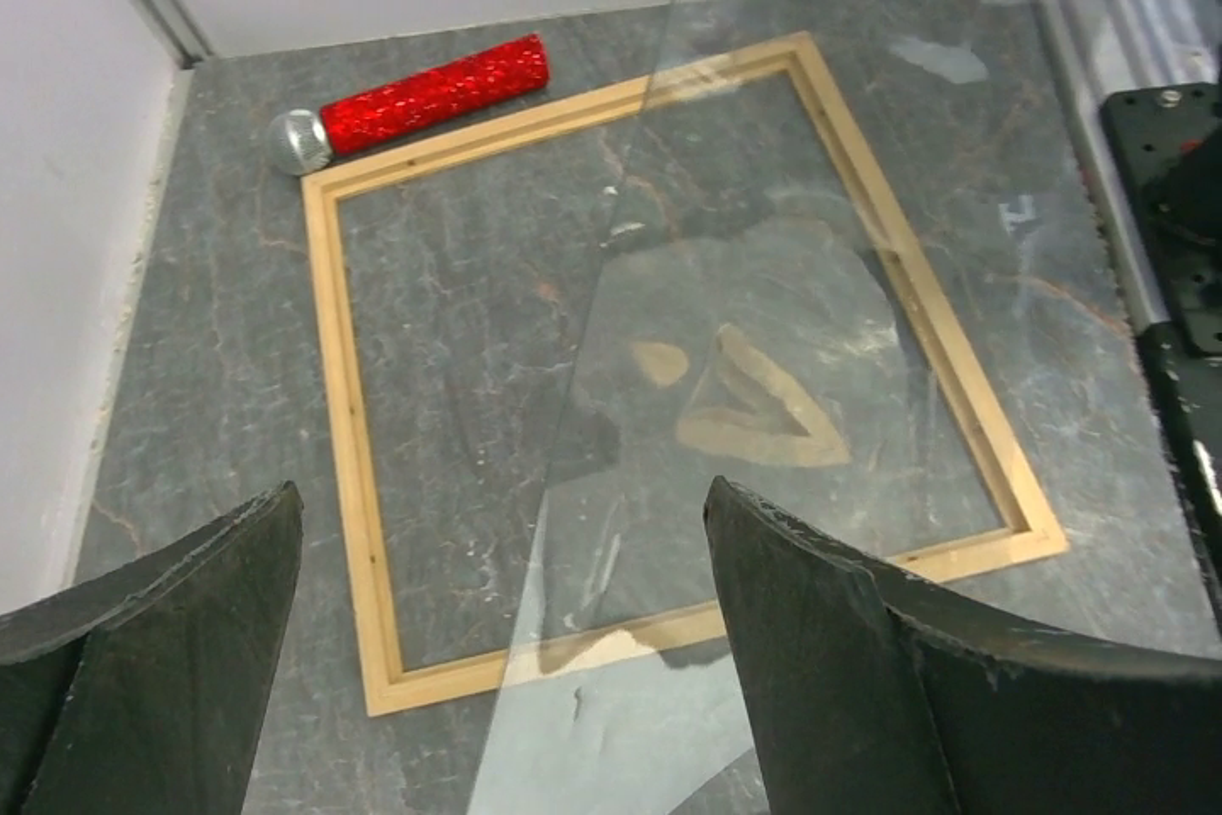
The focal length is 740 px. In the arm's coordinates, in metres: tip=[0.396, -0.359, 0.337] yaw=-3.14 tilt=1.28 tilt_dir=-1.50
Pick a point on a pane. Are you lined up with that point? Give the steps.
Pane: at (632, 459)
Where the gripper would land if lowered vertically: (627, 643)
Error right in the picture ~ 0.009 m
Error up in the picture ~ 0.114 m
Picture right, in the arm's axes = (cos(yaw), sin(yaw)) = (cos(-3.14), sin(-3.14)) = (-1.000, -0.002)
Picture up, in the arm's axes = (-sin(yaw), cos(yaw)) = (0.002, -1.000)
Move = error right * picture right + error up * picture up = 0.009 * (-1.000, -0.002) + 0.114 * (0.002, -1.000) = (-0.009, -0.114) m
Goal = tip + move = (0.396, -0.359) + (-0.009, -0.114) = (0.387, -0.473) m
Length of the move = sqrt((-0.009)**2 + (-0.114)**2) = 0.114 m
Lined up (within 0.02 m)? 0.114 >= 0.02, so no
